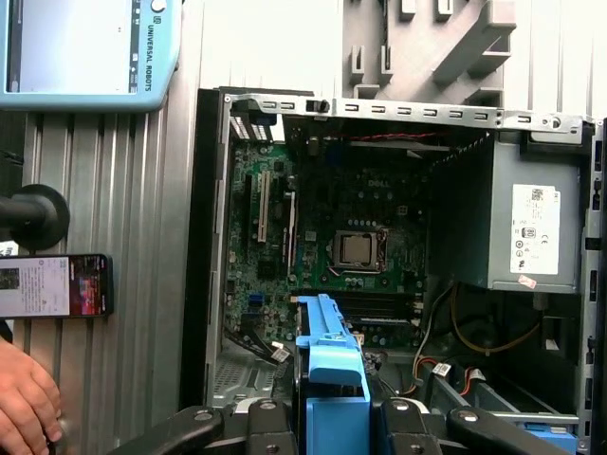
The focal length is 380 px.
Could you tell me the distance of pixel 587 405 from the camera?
1.039 feet

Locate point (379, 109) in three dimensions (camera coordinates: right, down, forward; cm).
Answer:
(6.4, -10.2, 31.1)

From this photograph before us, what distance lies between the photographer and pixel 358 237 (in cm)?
46.0

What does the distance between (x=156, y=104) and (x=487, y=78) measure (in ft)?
1.370

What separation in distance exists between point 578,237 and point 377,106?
0.210m

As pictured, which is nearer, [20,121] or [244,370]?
[244,370]

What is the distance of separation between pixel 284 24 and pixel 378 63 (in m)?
0.134

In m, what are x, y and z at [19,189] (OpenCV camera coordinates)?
(-0.366, -0.055, 0.478)

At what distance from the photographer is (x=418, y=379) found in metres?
0.433

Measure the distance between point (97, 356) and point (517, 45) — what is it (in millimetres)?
679

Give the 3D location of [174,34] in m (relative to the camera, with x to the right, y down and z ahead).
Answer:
(-0.153, -0.233, 0.440)

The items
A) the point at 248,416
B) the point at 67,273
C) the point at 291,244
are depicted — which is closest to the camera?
the point at 248,416

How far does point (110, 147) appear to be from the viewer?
0.477 meters

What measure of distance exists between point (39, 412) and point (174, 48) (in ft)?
1.512

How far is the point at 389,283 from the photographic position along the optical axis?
46.3 cm

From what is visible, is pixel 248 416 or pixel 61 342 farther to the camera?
pixel 61 342

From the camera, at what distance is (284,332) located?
1.505 feet

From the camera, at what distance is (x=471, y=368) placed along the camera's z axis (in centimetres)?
41.6

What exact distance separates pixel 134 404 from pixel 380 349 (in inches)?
12.63

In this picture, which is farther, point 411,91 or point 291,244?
point 411,91

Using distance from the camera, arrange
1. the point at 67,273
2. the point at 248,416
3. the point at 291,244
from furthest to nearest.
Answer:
the point at 67,273 > the point at 291,244 > the point at 248,416

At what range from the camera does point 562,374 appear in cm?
34.4

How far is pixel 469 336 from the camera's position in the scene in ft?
1.542
